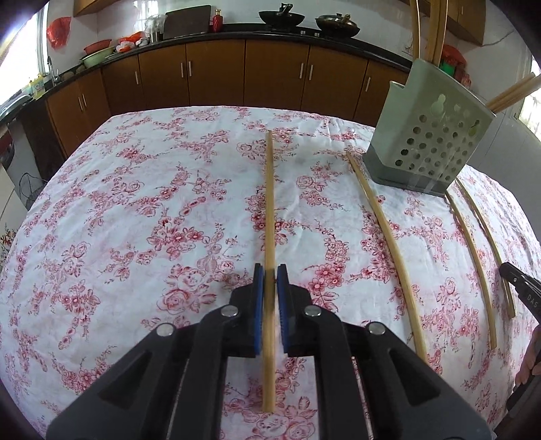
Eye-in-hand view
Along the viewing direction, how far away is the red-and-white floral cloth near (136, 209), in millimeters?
151 mm.

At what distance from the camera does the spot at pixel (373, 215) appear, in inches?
That's 6.7 in.

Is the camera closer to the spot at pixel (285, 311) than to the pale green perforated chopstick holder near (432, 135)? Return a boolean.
True

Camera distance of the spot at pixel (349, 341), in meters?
The spot at pixel (349, 341) sits about 0.068 m away.

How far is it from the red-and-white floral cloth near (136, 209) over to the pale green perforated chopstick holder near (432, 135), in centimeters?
It's about 28.6 cm.

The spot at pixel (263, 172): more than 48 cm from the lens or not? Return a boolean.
False

